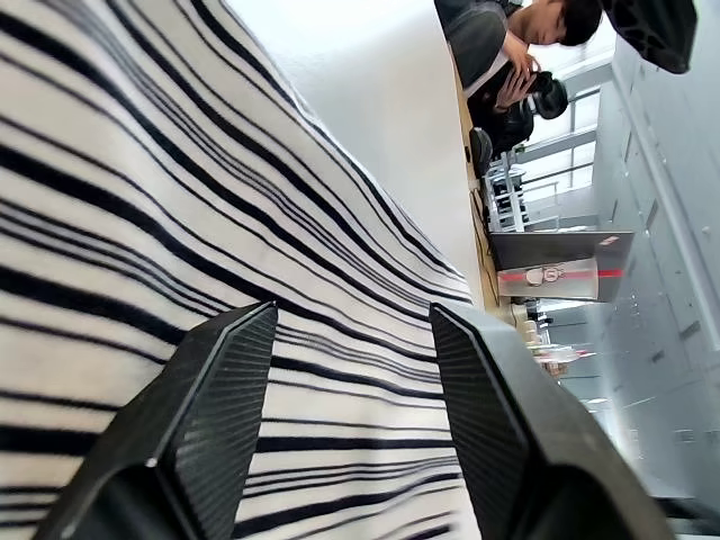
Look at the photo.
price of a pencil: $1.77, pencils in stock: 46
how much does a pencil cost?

a pencil costs $1.77.

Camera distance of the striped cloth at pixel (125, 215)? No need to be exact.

7 cm

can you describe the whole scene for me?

a black gripper is reaching toward a striped black and white cloth spread over a pale surface. in the background there's a dark-haired person holding something dark, plus an open grey box-like thing with a red stripe. the view is tilted, and the room looks bright with pale walls.

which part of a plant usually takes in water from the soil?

the roots

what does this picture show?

it's a close view of two dark gripper fingers over a striped fabric, with a person and a bright room off to the side.

